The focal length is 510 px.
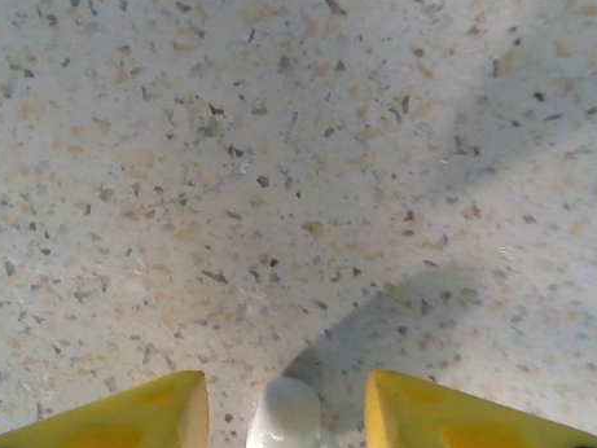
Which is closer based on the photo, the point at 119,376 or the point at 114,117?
the point at 114,117

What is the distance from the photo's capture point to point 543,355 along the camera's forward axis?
0.379 ft

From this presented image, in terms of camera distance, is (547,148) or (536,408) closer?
(547,148)

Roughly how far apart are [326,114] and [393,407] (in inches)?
1.97

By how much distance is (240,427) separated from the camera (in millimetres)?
120

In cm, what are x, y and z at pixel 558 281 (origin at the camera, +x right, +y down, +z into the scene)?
(5.5, 1.2, 10.8)

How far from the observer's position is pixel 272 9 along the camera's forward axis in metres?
0.084

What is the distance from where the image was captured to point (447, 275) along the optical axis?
10.6 centimetres

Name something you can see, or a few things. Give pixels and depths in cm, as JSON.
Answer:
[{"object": "table", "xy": [253, 87], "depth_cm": 8.9}]

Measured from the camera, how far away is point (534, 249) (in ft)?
0.343

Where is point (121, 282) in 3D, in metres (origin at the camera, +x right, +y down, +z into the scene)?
(-0.036, 0.012, 0.103)

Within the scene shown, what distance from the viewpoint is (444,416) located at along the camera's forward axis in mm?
73

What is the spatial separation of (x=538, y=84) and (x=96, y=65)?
78 mm

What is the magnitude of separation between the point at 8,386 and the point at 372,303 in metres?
0.084

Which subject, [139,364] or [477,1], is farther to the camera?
[139,364]

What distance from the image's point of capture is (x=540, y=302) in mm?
110

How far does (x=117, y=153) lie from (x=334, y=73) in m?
0.042

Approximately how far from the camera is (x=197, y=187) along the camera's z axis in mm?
96
